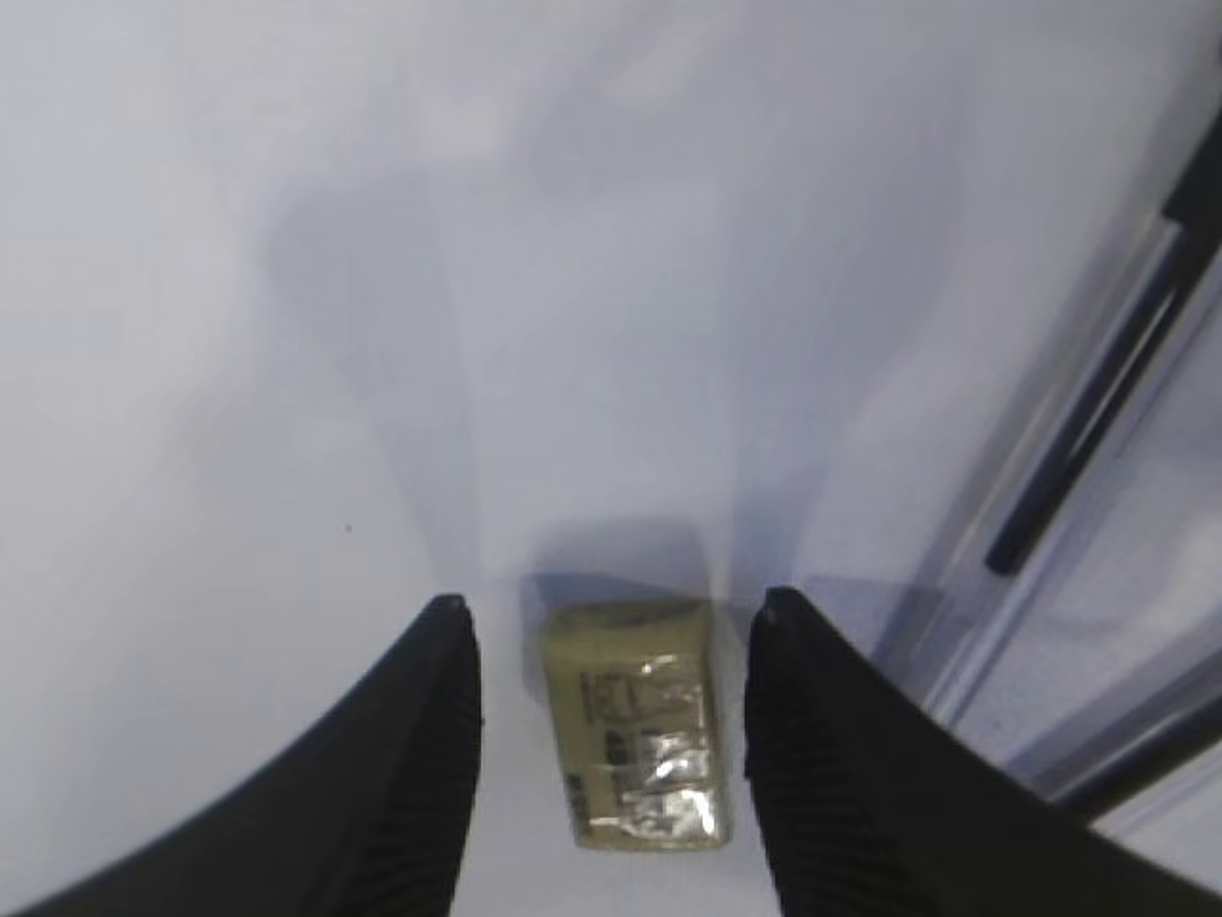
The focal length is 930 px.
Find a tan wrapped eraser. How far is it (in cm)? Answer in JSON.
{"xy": [638, 721], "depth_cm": 12.3}
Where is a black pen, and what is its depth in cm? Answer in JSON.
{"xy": [1098, 409], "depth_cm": 11.1}
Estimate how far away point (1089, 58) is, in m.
0.098
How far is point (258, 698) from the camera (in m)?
0.147
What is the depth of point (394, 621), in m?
0.138
